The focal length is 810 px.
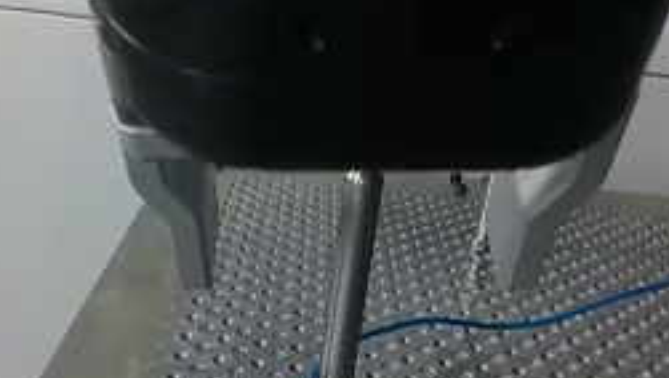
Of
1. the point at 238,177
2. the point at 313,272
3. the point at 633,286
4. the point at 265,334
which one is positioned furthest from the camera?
the point at 238,177

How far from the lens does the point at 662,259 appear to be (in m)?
0.612

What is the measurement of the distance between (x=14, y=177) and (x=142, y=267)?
0.837 m

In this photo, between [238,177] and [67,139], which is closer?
[238,177]

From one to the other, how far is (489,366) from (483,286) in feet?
0.329

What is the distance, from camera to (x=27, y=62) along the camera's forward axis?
3.839ft

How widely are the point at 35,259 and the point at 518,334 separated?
1014 mm

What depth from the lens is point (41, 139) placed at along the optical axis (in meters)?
1.217

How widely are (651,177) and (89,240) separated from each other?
0.869 meters

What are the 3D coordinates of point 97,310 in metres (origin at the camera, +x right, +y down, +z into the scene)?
(-0.132, 0.067, 0.442)

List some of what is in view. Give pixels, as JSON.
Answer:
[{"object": "cable", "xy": [577, 312]}]

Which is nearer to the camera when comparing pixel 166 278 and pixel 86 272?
pixel 166 278

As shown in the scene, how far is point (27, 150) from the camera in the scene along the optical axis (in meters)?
1.223

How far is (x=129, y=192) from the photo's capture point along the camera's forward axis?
1255 mm

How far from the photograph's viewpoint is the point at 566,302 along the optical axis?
52.4 centimetres

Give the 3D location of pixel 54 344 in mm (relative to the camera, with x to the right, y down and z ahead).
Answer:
(-481, 268, 1362)

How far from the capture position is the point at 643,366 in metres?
0.461

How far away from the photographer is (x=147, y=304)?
1.494 feet
